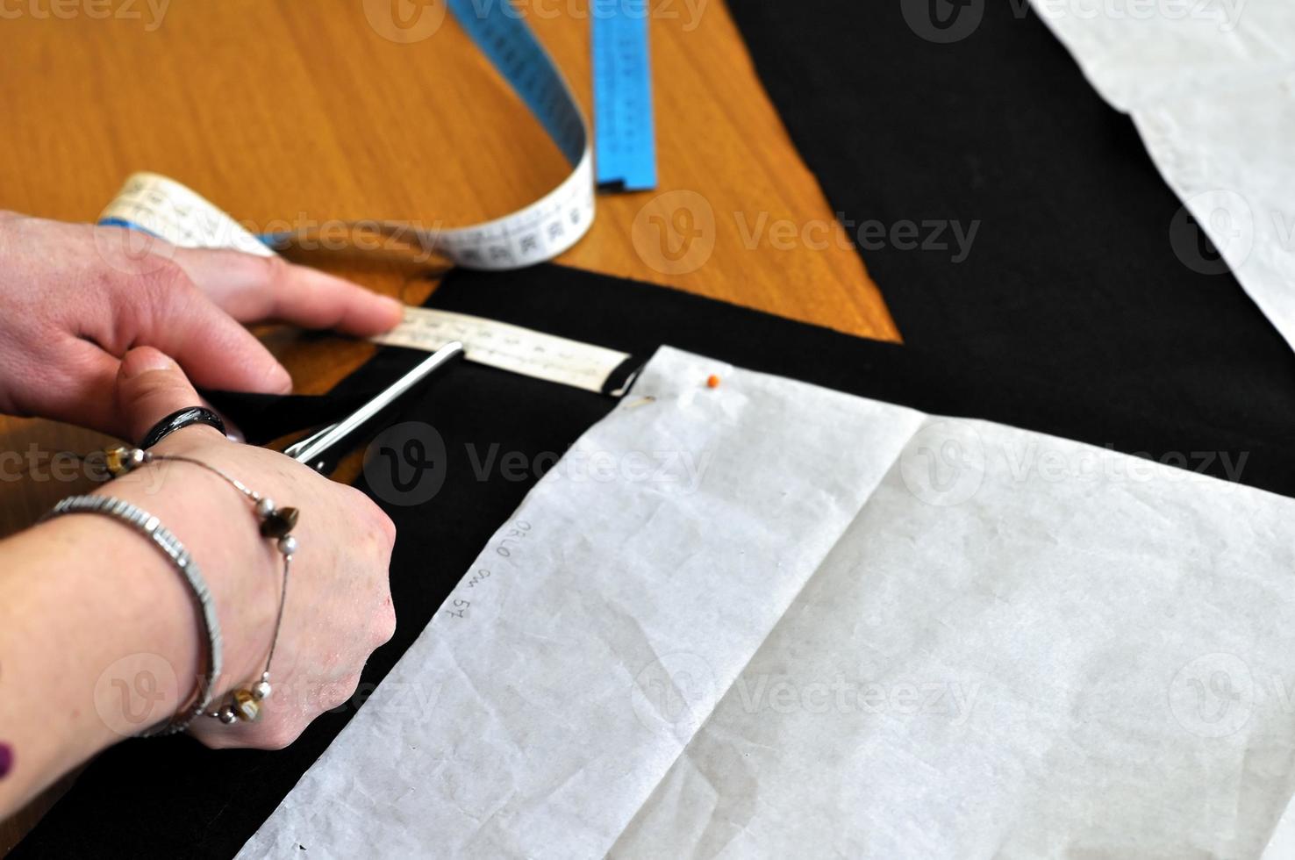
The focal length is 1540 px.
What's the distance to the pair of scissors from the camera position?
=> 0.468 m.
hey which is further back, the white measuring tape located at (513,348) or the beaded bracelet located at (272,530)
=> The white measuring tape.
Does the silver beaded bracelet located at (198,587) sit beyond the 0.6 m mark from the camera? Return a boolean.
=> False
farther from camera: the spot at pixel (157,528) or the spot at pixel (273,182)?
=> The spot at pixel (273,182).
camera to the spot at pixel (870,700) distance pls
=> 0.403 m.
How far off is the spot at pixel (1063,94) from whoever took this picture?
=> 0.603 m.
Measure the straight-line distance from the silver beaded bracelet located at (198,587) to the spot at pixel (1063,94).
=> 0.404 m.
